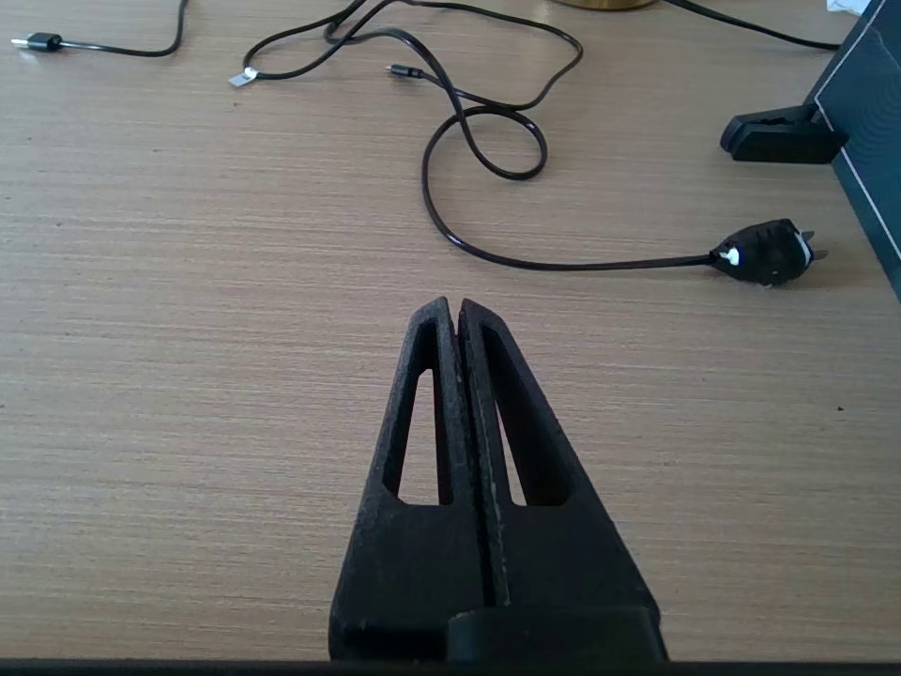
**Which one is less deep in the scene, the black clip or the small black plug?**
small black plug

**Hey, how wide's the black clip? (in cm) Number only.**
3.5

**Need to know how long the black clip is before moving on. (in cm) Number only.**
7.6

